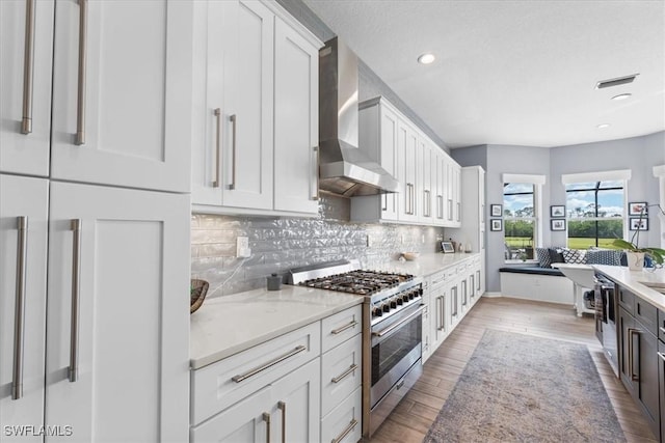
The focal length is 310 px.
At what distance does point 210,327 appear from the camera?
4.06 ft

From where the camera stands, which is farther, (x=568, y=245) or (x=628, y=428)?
(x=568, y=245)

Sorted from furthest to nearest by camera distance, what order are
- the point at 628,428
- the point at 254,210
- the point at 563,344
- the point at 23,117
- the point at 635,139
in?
the point at 635,139 → the point at 563,344 → the point at 628,428 → the point at 254,210 → the point at 23,117

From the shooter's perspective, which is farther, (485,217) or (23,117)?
(485,217)

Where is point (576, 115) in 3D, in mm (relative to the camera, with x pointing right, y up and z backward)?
(3542, 1541, -4504)

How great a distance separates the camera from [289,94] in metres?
1.75

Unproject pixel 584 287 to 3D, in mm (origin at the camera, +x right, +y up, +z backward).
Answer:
(3787, -999, -4656)

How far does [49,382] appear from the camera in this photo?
0.68m

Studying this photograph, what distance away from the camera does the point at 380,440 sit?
1.87m

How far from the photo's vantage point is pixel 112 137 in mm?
793

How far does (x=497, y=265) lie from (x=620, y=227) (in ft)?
7.48

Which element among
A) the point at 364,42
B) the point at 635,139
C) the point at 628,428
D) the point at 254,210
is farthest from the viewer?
the point at 635,139

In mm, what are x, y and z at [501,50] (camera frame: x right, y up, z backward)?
(1573, 1597, -2887)

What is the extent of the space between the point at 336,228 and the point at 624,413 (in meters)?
2.44

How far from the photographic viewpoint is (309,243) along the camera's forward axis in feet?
7.80

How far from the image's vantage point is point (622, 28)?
8.47 feet

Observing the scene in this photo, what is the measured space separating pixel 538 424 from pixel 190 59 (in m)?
2.79

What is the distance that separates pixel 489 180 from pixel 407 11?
14.8ft

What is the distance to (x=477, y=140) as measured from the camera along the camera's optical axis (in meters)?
5.82

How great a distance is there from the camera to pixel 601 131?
5.19 m

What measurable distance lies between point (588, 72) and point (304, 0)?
3065 mm

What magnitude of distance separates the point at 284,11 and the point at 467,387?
2.93 m

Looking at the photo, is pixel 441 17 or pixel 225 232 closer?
pixel 225 232
